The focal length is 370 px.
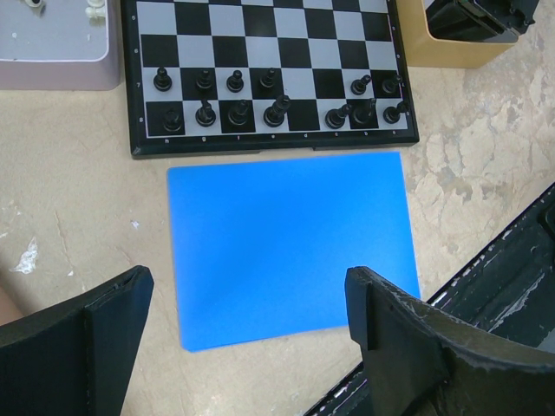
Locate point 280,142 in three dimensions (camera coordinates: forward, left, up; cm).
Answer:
(34.5, -0.3, 6.0)

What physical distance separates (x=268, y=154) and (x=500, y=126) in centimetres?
28.4

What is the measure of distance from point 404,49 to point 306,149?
158mm

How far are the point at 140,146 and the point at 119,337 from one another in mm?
230

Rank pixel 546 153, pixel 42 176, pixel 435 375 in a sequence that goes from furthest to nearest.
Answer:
1. pixel 546 153
2. pixel 42 176
3. pixel 435 375

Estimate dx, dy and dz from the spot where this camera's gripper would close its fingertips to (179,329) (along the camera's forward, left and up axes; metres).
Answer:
(0.167, 0.074, -0.077)

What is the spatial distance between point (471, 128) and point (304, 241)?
0.241 metres

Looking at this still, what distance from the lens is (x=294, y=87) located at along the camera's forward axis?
35.6 cm

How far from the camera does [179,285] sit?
12.48 inches

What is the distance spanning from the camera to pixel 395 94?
384 mm

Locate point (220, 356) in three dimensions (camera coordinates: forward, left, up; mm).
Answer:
(320, 49, -129)

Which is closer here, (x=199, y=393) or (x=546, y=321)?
(x=199, y=393)

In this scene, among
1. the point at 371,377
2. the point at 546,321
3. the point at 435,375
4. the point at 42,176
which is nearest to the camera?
the point at 435,375

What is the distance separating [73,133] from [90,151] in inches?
0.81

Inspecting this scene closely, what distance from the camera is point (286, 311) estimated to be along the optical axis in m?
0.333

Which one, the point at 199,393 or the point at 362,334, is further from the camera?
the point at 199,393

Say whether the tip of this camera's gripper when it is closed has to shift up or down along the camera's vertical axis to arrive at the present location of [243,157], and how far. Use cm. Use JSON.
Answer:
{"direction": "up", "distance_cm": 7.4}

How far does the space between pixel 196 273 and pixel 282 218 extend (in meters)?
0.091

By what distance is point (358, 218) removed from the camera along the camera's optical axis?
1.176 ft

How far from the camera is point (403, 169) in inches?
15.47

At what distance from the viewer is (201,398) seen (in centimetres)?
31.2

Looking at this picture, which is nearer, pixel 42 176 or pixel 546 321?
pixel 42 176

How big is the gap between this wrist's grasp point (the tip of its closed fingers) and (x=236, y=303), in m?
0.188

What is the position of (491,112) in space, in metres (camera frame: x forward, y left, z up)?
(0.434, -0.248, 0.111)

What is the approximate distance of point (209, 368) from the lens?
0.317m

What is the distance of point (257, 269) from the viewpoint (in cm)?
33.3

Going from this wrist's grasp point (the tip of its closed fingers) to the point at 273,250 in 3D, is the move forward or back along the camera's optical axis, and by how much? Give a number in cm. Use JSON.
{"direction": "forward", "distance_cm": 19.1}
